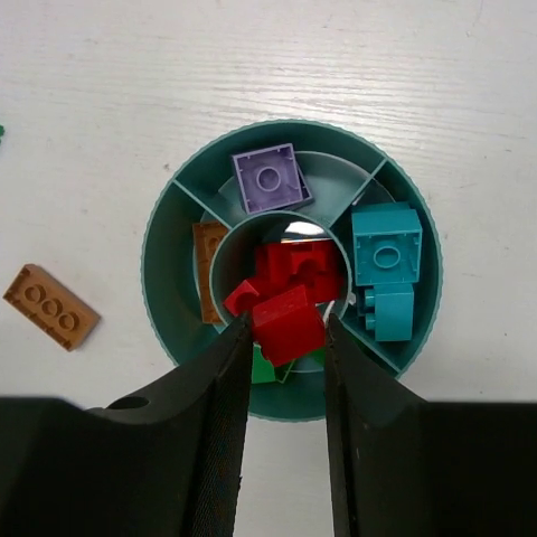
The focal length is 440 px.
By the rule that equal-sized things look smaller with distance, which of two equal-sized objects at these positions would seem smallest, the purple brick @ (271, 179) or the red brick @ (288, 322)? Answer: the purple brick
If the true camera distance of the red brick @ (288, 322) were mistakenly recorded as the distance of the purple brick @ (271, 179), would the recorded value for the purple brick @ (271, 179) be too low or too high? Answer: too low
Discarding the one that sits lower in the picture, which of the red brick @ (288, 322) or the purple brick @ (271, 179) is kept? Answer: the purple brick
